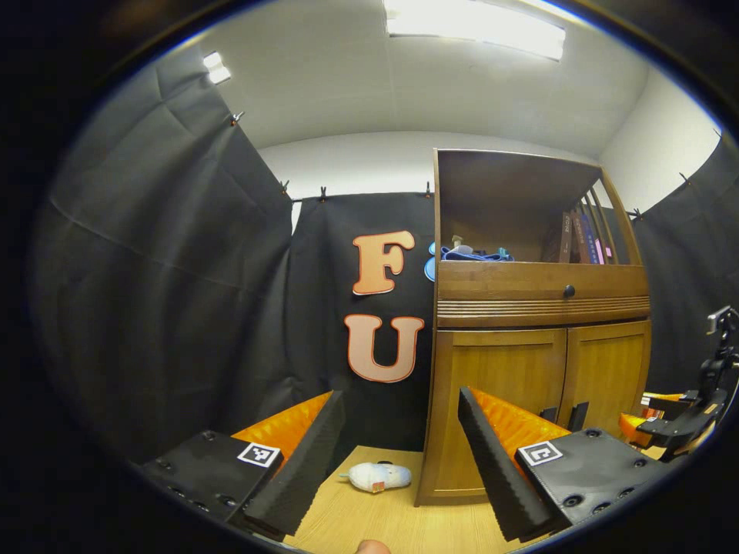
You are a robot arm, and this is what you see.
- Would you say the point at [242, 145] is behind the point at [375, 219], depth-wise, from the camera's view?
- No
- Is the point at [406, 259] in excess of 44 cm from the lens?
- Yes
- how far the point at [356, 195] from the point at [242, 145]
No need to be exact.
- I'd say 72 cm.
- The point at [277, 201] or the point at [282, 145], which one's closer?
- The closer one is the point at [277, 201].
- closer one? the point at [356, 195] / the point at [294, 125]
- The point at [356, 195] is nearer the lens.
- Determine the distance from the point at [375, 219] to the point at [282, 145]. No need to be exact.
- Just about 256 cm.
